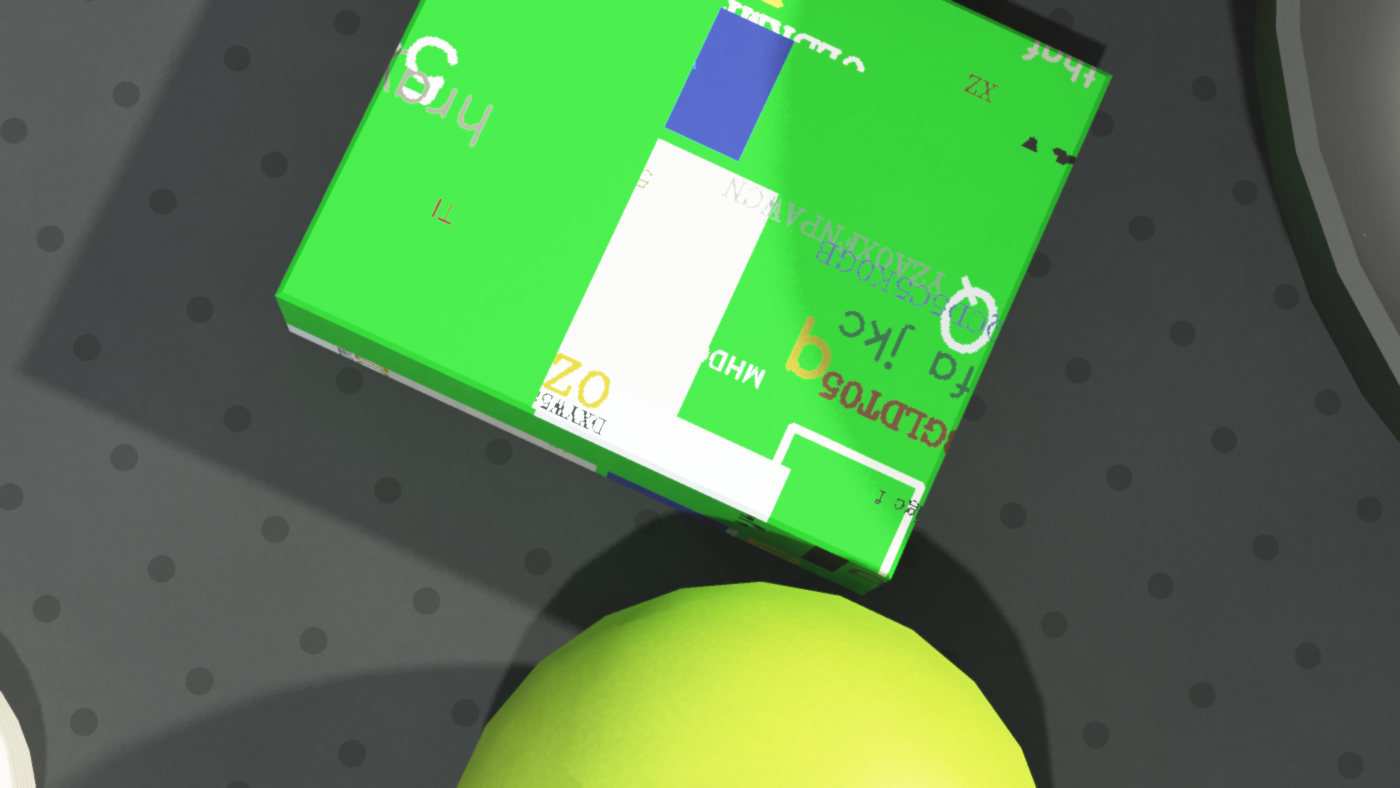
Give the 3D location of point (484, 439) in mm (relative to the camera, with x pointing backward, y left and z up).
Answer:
(-390, 31, -7)

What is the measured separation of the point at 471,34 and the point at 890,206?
63mm

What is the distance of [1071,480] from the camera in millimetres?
396

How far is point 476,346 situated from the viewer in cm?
36.2

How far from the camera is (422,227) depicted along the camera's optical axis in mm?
364

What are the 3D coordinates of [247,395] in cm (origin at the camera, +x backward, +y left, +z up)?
(-38.8, 6.6, 0.0)

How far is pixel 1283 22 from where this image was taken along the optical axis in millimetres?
331

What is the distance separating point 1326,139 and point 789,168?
78 mm

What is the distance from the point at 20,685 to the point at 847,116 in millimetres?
142

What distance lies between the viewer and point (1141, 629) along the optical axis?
1.289ft

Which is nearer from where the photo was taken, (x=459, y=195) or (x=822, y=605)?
(x=822, y=605)

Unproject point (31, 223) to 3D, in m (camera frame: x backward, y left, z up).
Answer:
(-0.389, 0.097, 0.025)

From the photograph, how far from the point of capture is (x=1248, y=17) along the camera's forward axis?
1.341 ft

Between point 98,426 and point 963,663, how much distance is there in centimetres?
13.0

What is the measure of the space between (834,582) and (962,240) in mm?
55

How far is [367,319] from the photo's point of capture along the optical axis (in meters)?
0.361

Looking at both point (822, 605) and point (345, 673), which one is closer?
point (822, 605)

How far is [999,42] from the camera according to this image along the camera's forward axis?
37.4 cm

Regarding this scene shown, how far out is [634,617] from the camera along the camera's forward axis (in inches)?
13.32

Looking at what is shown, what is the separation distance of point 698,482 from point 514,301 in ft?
0.115

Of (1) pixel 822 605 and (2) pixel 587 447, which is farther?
(2) pixel 587 447
